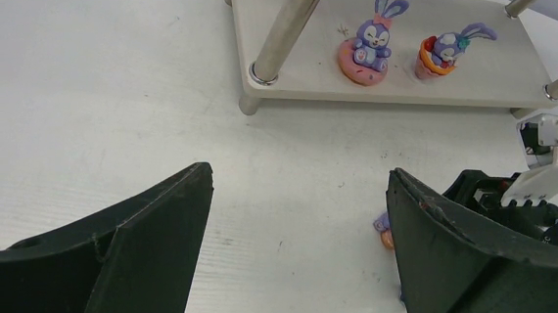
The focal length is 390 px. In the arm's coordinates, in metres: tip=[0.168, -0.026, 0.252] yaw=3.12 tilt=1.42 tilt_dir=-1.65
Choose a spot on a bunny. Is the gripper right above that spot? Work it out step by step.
Bunny: at (451, 45)
Where the gripper would land: (202, 273)
Offset right in the image ~ 0.210 m
Offset up in the image ~ 0.232 m
Image right, in the arm's axes = (cos(yaw), sin(yaw)) = (cos(3.12), sin(3.12)) = (-1.000, 0.022)
Image up, in the arm's axes = (-sin(yaw), cos(yaw)) = (-0.022, -1.000)
Move = offset right * image right + offset up * image up = 0.210 * (-1.000, 0.022) + 0.232 * (-0.022, -1.000) = (-0.215, -0.227) m
New position = tip + move = (0.168, -0.026) + (-0.215, -0.227) = (-0.047, -0.253) m
Length of the move = sqrt((-0.215)**2 + (-0.227)**2) = 0.313 m
Lined up (within 0.02 m)? 0.313 >= 0.02, so no
